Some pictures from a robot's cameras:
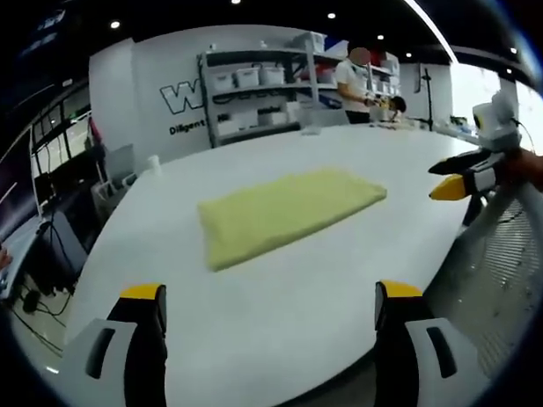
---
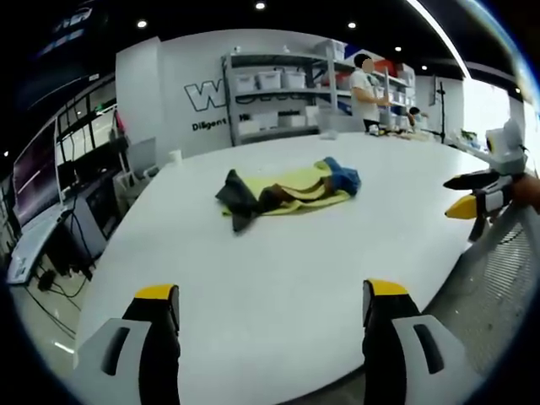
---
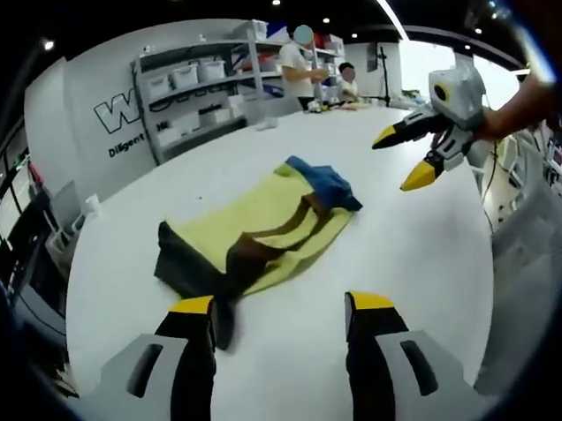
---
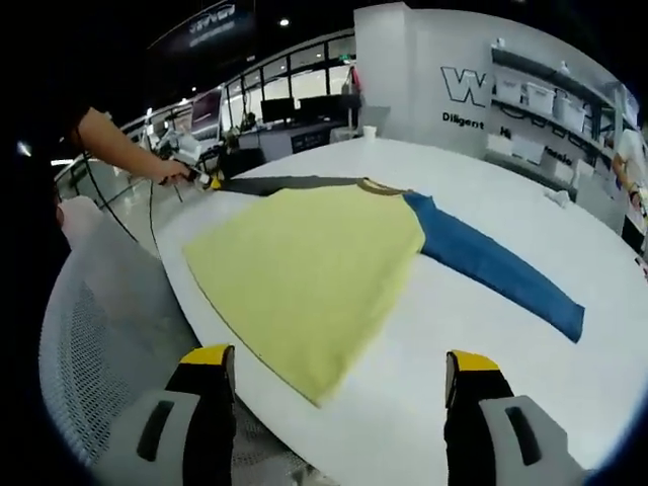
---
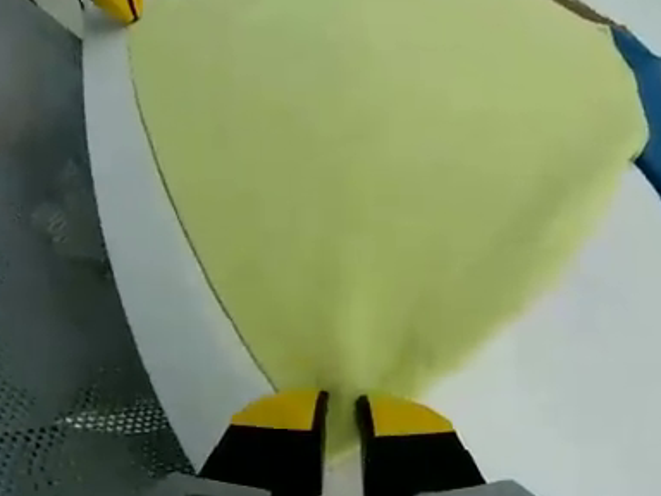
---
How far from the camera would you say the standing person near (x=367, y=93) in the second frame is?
around 1367 millimeters
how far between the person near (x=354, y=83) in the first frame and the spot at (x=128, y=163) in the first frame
around 2520 millimeters
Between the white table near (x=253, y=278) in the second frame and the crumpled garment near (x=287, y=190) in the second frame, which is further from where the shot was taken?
the crumpled garment
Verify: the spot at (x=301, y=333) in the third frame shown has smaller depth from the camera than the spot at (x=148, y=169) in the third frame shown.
yep
